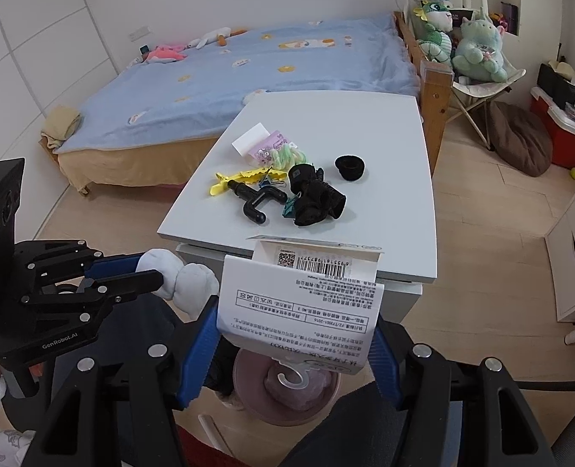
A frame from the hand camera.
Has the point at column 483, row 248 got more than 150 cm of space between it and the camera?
No

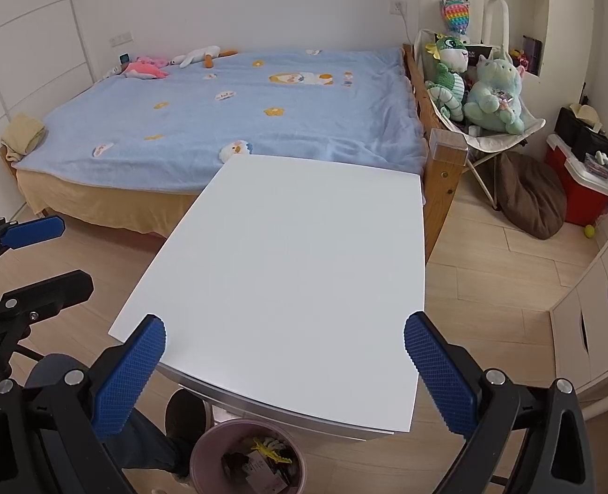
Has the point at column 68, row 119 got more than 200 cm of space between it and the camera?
No

